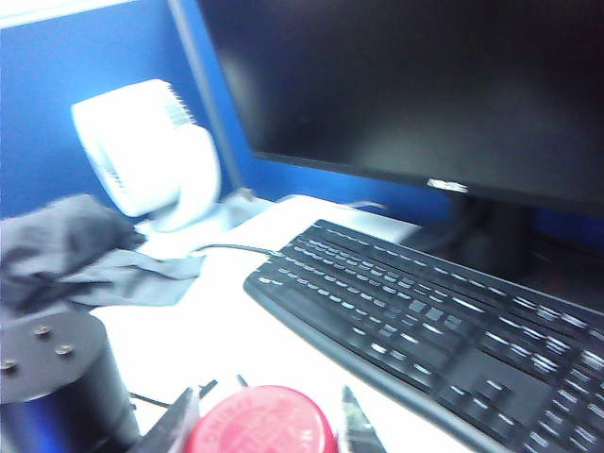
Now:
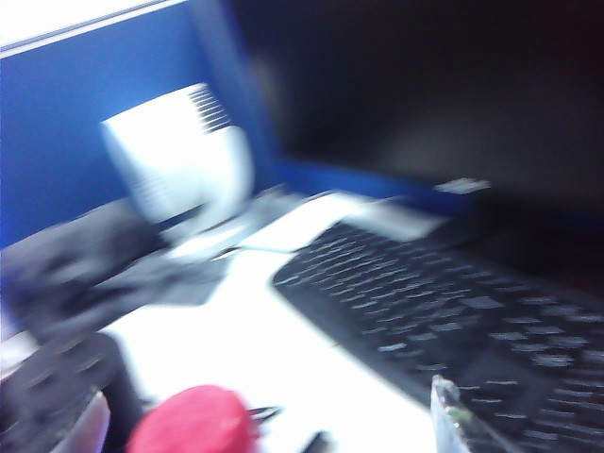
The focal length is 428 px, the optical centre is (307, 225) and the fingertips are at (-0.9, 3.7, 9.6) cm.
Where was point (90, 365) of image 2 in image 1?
[71, 349]
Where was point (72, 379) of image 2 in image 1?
[48, 364]
